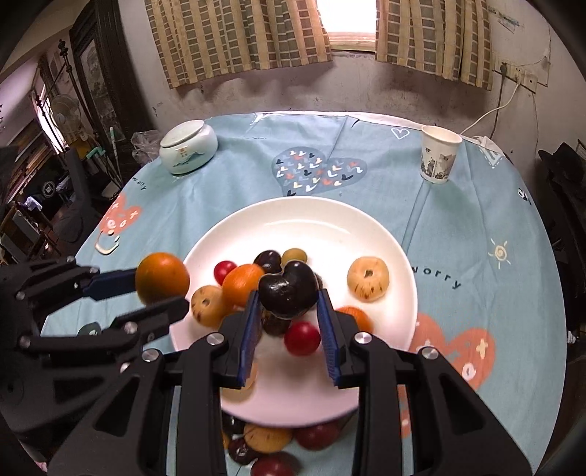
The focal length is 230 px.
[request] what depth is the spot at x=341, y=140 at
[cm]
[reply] 40.9 cm.
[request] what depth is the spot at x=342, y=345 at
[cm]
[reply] 7.6 cm.
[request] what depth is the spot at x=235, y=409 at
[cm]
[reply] 14.5 cm.
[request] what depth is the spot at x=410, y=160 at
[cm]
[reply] 34.8 cm.
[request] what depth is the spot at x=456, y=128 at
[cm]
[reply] 70.8 cm.
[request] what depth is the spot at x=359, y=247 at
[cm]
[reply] 24.8 cm.
